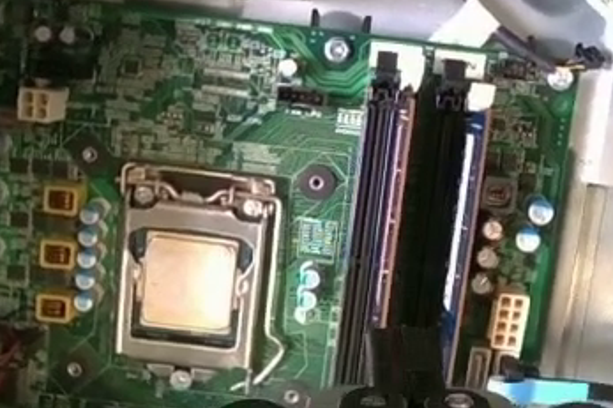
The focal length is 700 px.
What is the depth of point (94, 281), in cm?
22.9
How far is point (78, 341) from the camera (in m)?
0.237
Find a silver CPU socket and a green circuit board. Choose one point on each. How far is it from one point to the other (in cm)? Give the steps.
Silver CPU socket: pixel (198, 228), depth: about 22.7 cm
Green circuit board: pixel (179, 90), depth: about 22.6 cm
Gap across the image: about 4.5 cm
Depth gap = 22.7 - 22.6 = 0.1 cm
Distance = sqrt(gap across the image^2 + depth gap^2) = sqrt(4.5^2 + 0.1^2) = 4.5 cm
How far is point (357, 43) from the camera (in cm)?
22.4
